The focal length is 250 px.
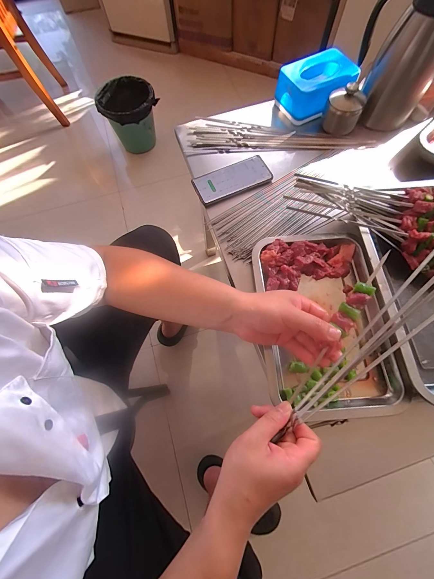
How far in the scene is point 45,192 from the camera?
132.0 centimetres

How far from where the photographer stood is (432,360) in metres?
0.411

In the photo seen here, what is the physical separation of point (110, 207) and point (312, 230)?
109.0 cm

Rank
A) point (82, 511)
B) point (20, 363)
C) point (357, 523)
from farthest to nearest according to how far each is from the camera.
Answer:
point (357, 523) > point (82, 511) > point (20, 363)

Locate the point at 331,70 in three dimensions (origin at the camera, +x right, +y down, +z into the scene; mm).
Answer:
(275, -527, 613)

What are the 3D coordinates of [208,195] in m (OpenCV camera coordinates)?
(-0.019, -0.200, 0.542)

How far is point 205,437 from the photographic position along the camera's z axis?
0.842m

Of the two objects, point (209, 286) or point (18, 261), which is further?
point (209, 286)

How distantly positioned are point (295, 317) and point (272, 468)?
168mm

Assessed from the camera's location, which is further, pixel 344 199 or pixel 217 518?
pixel 344 199

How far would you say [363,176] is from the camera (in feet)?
1.954

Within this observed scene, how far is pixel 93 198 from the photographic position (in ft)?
4.321

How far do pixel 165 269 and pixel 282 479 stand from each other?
0.972 feet

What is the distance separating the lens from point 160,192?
1.309 metres

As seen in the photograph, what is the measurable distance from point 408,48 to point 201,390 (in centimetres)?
103.0

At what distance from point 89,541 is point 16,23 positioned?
223.0 centimetres

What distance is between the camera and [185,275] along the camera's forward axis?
0.382 meters

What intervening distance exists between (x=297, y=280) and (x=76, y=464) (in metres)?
0.403

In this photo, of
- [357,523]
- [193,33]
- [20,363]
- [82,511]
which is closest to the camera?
[20,363]

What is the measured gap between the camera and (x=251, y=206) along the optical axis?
538 millimetres

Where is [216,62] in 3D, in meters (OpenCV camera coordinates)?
(-0.001, -1.462, 1.642)

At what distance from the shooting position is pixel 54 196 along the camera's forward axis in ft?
4.348

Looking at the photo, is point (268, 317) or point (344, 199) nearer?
point (268, 317)
